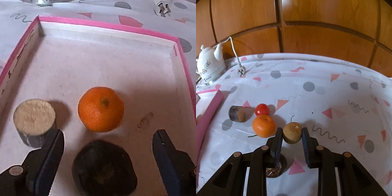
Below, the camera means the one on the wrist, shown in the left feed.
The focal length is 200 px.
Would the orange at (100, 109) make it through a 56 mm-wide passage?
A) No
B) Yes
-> B)
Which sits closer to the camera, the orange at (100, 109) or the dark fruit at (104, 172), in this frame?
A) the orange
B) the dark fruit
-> B)
